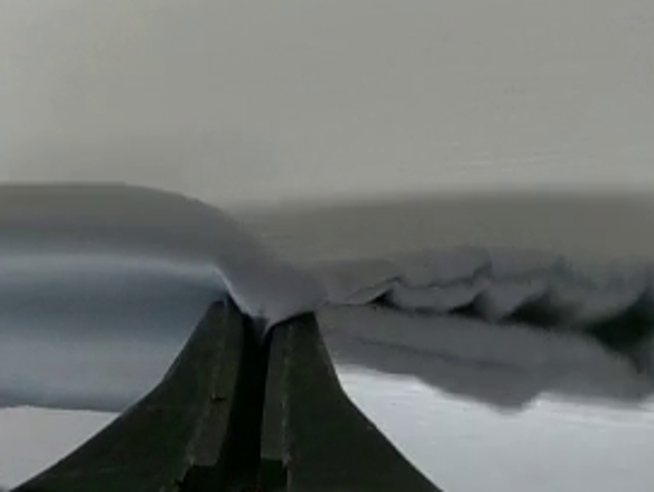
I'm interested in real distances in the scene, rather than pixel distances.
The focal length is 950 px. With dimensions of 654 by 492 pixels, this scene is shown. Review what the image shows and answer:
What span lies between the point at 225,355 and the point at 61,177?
0.538 m

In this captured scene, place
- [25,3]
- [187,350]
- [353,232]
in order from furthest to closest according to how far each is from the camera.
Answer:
1. [25,3]
2. [353,232]
3. [187,350]

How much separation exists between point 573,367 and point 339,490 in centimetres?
37.3

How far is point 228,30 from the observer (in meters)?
0.562

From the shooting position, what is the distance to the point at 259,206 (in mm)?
541

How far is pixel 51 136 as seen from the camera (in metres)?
0.635

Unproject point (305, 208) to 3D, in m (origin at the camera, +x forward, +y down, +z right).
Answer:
(0.524, -0.021, -0.012)

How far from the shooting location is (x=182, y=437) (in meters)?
0.092

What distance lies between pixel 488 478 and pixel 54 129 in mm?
367

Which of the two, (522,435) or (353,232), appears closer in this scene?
(522,435)

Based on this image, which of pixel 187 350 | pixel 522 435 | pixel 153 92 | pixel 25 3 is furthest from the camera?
pixel 25 3

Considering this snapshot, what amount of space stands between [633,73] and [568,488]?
0.193m

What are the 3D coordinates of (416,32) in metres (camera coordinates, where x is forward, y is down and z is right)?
(0.497, -0.113, 0.047)

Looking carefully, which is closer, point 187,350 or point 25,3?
point 187,350

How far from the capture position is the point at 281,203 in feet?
1.750

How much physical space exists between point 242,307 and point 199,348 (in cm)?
1.9

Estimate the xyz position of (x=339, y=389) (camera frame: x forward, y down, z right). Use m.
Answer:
(0.106, 0.016, 0.001)

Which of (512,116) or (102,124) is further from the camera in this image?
(102,124)

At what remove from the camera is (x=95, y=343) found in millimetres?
179

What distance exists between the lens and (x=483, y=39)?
1.564 feet

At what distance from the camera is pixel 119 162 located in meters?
0.600

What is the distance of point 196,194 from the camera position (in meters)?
0.565
